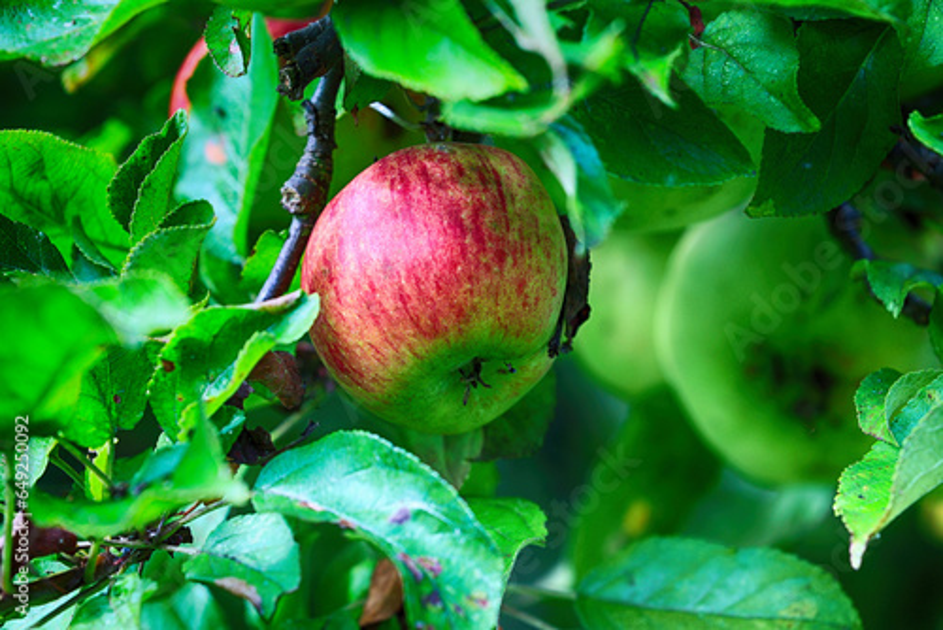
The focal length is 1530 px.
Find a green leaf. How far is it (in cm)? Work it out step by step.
Pixel: (229, 144)
Edge pixels: (212, 289), (257, 16)
Size in pixels = √((257 − 212)² + (289 − 16)²) = 277 px
Actual size ≈ 8.5 cm
Depth = focal length × actual size / size in pixels = 1530 × 8.5 / 277 = 46.9 cm
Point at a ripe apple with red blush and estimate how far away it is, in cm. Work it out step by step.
Pixel: (438, 283)
Edge pixels: (415, 427), (461, 144)
Size in pixels = √((461 − 415)² + (427 − 144)²) = 287 px
Actual size ≈ 6.8 cm
Depth = focal length × actual size / size in pixels = 1530 × 6.8 / 287 = 36.3 cm
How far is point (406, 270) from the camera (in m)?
0.354
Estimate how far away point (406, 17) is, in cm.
31.7
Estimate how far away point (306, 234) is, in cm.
38.2
